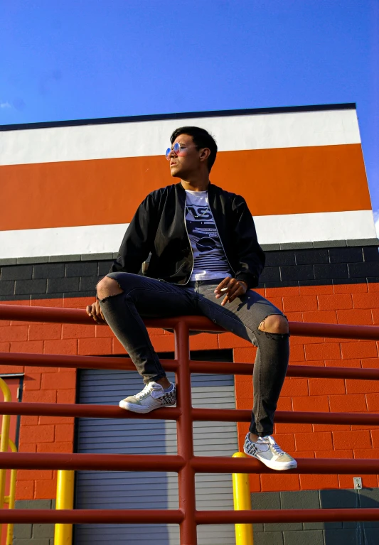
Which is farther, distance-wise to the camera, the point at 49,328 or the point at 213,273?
the point at 49,328

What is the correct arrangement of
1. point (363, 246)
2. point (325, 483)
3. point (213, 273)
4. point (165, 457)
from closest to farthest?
point (165, 457)
point (213, 273)
point (325, 483)
point (363, 246)

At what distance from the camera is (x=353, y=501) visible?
6387 mm

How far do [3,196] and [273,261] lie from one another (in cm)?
405

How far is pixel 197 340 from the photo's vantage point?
7191 millimetres

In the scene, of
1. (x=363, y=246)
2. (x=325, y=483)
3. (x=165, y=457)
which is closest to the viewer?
(x=165, y=457)

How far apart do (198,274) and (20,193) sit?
578 centimetres

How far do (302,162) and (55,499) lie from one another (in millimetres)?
5621

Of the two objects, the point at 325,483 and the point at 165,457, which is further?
the point at 325,483

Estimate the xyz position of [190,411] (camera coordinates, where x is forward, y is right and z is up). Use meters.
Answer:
(2.72, 0.00, -0.69)

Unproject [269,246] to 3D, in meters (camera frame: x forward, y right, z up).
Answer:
(7.66, 1.10, 0.36)

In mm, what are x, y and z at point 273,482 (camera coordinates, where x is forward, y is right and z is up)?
(6508, 989, -2472)

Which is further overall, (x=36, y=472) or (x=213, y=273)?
(x=36, y=472)

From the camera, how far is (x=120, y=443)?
684cm

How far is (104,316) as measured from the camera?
2785 millimetres

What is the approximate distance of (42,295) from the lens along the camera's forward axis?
7.56m

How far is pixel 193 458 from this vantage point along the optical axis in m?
2.60

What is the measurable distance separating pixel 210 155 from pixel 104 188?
4688 mm

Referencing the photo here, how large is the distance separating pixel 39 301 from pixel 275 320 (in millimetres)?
5367

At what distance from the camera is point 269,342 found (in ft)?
8.93

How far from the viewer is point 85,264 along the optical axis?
25.2 ft

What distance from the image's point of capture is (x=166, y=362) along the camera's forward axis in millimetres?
2834

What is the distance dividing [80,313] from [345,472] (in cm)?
157
